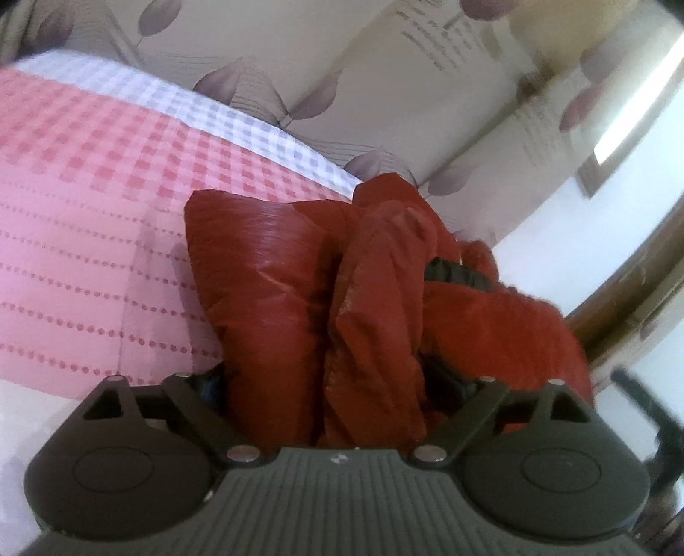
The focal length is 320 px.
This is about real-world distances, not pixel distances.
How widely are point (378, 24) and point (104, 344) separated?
0.41 meters

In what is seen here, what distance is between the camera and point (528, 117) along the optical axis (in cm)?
38.8

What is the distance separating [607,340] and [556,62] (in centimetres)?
133.2

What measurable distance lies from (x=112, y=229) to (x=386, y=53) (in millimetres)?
359

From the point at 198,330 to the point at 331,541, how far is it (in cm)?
13.4

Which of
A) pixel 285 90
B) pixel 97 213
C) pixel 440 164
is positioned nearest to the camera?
pixel 97 213

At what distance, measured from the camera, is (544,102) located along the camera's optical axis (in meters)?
0.36

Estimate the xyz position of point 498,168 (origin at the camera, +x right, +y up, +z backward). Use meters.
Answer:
(0.271, 0.197, -0.467)

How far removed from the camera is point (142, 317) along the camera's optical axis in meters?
0.13

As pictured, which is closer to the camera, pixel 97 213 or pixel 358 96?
pixel 97 213

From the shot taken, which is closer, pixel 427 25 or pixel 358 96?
pixel 427 25

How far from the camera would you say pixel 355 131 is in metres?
0.41

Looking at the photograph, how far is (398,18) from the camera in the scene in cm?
27.5

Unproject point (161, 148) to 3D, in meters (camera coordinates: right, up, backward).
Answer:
(-0.149, 0.115, -0.222)

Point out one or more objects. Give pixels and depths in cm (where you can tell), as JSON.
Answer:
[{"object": "pink checked bedspread", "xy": [86, 205], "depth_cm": 14.3}, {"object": "shiny red padded jacket", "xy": [299, 291]}]

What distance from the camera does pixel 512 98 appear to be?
1.224 feet

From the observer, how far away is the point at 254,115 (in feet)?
1.24

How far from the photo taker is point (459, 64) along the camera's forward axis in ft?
1.06
